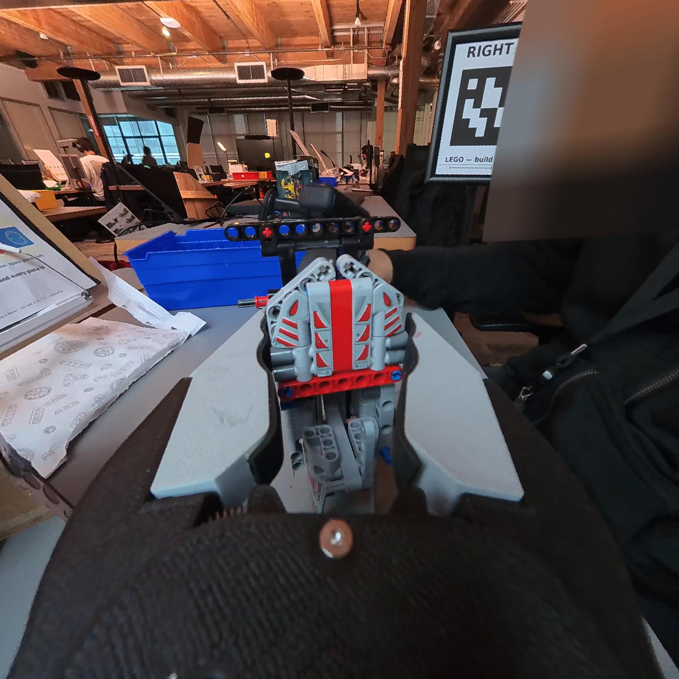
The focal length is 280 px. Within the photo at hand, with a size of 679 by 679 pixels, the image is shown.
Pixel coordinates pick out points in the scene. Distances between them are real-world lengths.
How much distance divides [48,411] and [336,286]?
0.319 m

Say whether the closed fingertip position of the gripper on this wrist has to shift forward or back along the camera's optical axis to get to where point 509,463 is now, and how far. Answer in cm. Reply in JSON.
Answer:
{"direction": "back", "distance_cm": 8.6}

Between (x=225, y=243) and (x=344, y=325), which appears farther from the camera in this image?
(x=225, y=243)

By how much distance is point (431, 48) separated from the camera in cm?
468.2

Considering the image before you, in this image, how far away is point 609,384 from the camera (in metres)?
0.255

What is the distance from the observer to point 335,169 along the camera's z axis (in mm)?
3819

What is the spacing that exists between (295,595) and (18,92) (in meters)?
8.656

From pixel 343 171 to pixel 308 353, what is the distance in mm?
4376

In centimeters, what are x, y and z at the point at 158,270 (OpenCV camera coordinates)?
(-28.6, -10.9, 44.9)

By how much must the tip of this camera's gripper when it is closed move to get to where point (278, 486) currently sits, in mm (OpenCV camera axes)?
(-45, 124, 60)

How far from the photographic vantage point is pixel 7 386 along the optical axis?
279 millimetres

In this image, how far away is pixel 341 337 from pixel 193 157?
380.3cm

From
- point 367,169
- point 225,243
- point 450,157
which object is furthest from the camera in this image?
point 367,169

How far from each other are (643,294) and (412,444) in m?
0.306

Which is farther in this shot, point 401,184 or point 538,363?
point 401,184

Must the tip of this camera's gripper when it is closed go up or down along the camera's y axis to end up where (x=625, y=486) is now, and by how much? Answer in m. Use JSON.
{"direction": "down", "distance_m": 0.126}

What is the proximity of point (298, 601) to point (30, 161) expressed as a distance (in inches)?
303.79

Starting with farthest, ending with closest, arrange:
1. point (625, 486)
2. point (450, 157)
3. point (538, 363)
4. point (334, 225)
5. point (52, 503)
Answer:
point (450, 157), point (538, 363), point (625, 486), point (52, 503), point (334, 225)

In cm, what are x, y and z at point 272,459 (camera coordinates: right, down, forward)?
(-1.7, 3.1, 7.3)

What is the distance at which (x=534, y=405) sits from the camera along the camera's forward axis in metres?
0.317

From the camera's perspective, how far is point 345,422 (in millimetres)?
141

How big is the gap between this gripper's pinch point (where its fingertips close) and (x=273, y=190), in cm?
89.5

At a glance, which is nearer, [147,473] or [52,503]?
[147,473]

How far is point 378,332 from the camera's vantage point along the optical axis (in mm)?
109

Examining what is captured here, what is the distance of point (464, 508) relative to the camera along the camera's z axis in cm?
6.0

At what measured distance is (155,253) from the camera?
17.07 inches

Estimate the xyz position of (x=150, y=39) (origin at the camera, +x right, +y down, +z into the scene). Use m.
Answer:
(-3.241, -5.155, 4.894)
